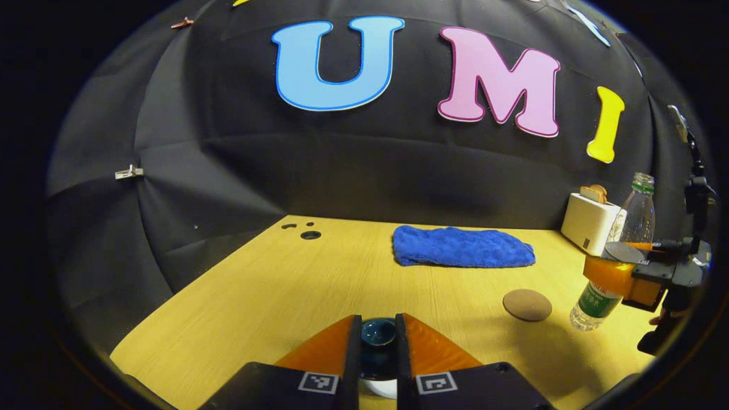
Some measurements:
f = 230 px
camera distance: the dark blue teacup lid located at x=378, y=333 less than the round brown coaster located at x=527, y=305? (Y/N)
Y.

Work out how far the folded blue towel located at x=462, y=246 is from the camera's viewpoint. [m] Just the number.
0.462

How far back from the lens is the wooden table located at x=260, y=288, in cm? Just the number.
33.4

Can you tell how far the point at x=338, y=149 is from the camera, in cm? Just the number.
54.7

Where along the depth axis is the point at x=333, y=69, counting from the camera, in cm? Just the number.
43.9

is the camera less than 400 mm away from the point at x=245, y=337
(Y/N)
Y.

